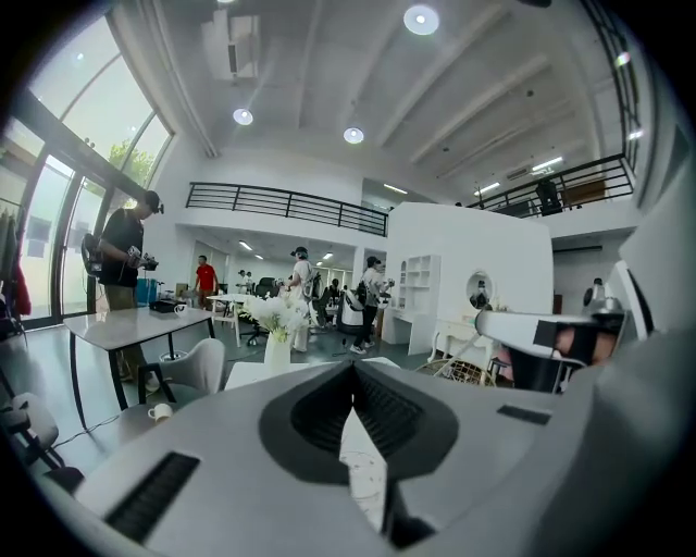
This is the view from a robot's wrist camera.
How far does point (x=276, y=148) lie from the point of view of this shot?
Its depth is about 162.0 inches.

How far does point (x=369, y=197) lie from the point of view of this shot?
Its depth is about 252.0 inches.

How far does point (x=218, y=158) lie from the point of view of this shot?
Its depth is about 143.4 inches.

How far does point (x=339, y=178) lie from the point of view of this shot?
Its depth is about 184.8 inches.

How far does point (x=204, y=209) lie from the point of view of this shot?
Its depth is about 139.1 inches.

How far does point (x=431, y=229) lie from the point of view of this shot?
Its depth is about 123.3 inches.

